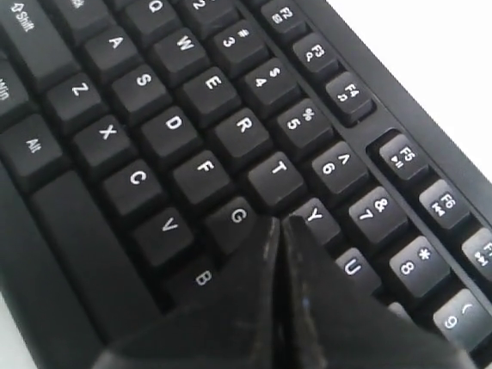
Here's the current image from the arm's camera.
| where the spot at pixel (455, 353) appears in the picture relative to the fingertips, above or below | below |
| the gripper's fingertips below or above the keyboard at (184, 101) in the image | below |
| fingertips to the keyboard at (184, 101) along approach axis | 4.0 cm |
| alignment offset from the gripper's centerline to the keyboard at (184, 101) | 3.2 cm left / 3.9 cm up |
